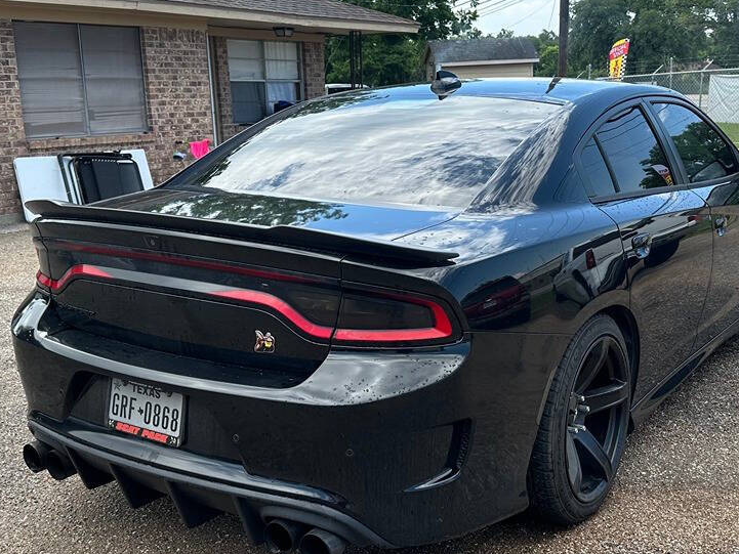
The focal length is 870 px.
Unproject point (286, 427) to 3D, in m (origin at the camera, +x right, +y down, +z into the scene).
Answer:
(-0.21, 0.39, 2.25)

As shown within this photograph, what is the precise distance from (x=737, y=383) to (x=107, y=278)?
3.18 m

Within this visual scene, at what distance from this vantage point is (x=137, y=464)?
2507 mm

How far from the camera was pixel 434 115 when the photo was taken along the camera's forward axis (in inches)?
136

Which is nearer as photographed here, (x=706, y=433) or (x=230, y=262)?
(x=230, y=262)

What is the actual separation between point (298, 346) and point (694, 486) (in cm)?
179

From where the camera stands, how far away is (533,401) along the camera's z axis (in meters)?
2.53

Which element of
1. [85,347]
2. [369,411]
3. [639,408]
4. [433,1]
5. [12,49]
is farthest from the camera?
[433,1]

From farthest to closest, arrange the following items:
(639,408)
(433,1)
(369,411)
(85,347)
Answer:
1. (433,1)
2. (639,408)
3. (85,347)
4. (369,411)

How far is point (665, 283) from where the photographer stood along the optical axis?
3.37 m

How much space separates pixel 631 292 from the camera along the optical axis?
10.1 ft

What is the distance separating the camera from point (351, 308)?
225cm

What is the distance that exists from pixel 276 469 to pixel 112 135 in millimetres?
10780

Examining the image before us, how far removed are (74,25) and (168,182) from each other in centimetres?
903

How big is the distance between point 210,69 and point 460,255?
496 inches

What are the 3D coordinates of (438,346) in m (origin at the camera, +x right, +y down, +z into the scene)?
(0.18, 0.18, 2.27)

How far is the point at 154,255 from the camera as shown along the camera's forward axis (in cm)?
254

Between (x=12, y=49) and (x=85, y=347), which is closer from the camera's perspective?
(x=85, y=347)

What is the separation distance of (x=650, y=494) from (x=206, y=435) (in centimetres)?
172

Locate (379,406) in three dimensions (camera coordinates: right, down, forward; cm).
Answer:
(3, 33, 219)

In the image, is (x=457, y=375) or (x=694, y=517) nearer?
(x=457, y=375)

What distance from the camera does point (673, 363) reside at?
361 cm

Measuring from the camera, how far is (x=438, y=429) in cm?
228
